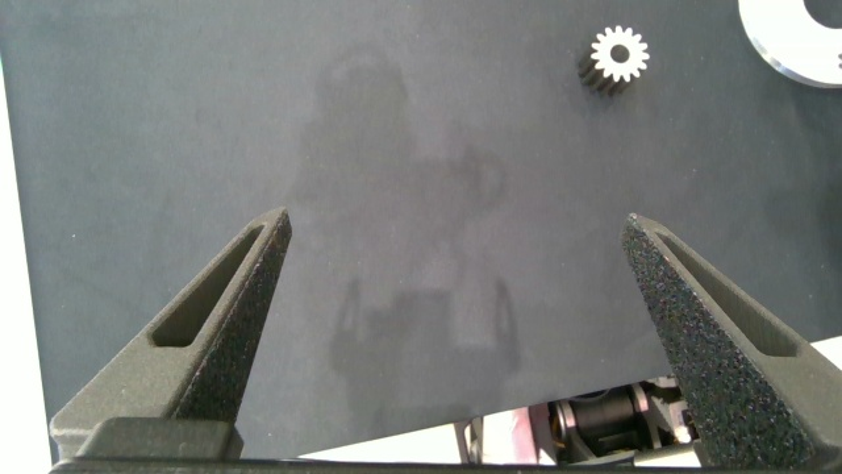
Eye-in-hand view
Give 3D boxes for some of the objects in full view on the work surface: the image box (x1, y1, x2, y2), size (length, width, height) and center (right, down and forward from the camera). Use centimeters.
small metal gear: [579, 26, 650, 96], [4.5, 4.0, 2.6], [14.4, -13.1, 32.1] cm

